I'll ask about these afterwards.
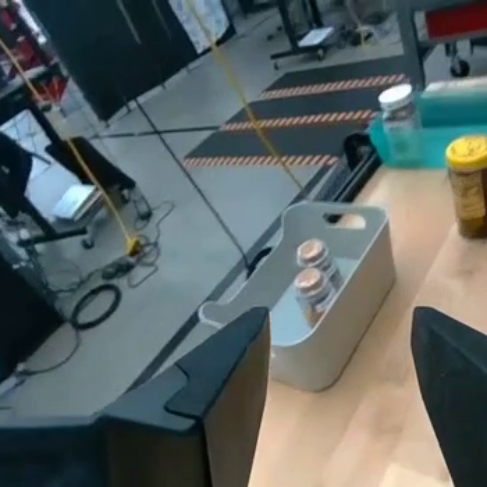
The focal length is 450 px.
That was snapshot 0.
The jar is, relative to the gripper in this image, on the right.
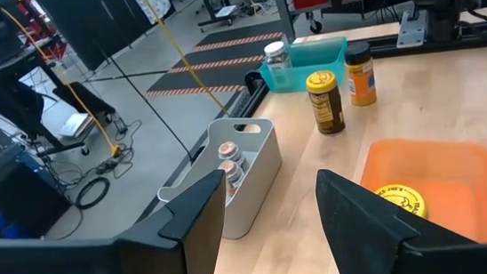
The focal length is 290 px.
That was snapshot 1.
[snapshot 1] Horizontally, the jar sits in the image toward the right.
